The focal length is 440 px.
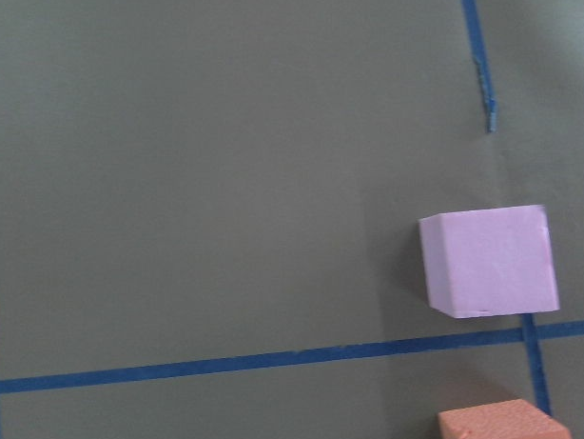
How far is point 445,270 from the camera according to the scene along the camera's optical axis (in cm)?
26.9

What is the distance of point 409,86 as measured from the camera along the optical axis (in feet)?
1.090

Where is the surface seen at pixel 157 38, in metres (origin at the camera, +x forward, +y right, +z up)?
(0.347, -0.106, 0.142)

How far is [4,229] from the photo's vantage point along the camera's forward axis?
1.120 ft

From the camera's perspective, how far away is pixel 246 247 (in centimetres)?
33.0

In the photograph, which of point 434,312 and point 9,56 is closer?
point 434,312

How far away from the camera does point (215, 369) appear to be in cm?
32.3

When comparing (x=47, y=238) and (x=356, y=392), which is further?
(x=47, y=238)

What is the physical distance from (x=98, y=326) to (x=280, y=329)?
0.136 metres

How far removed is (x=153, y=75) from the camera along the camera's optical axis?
34.5 centimetres

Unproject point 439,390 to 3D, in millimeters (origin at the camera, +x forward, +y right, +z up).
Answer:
(313, 105, -122)

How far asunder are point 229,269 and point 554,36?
0.982ft

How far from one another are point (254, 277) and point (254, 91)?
0.141 metres

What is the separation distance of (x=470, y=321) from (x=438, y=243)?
3.03 inches

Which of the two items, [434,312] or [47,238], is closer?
[434,312]

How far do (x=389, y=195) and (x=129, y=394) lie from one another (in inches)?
9.51

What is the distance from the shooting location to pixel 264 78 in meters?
0.340

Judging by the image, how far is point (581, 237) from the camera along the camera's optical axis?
0.316 metres

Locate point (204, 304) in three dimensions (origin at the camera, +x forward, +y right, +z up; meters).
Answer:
(0.328, -0.065, -0.063)

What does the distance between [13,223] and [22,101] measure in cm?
9.7

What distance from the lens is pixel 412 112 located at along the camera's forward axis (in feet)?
1.085
